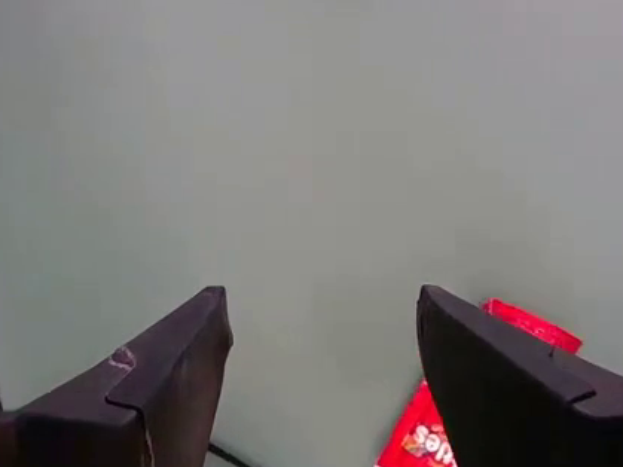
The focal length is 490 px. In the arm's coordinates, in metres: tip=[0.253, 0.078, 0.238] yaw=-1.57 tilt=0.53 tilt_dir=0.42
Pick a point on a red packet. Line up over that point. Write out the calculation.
Red packet: at (430, 433)
Going straight down, the gripper lands at: (382, 298)
Error right in the image ≈ 0.031 m
Error up in the image ≈ -0.092 m
Image right, in the arm's axes = (cos(yaw), sin(yaw)) = (cos(-1.57), sin(-1.57)) = (0.001, -1.000)
Image up, in the arm's axes = (-sin(yaw), cos(yaw)) = (1.000, 0.001)
Move = error right × image right + error up × image up = 0.031 × (0.001, -1.000) + (-0.092) × (1.000, 0.001) = (-0.092, -0.031) m
Goal = tip + move = (0.253, 0.078) + (-0.092, -0.031) = (0.161, 0.047) m
Length of the move = √((-0.092)² + (-0.031)²) = 0.097 m
Lined up before the move (within 0.02 m)? 0.097 ≥ 0.02, so no
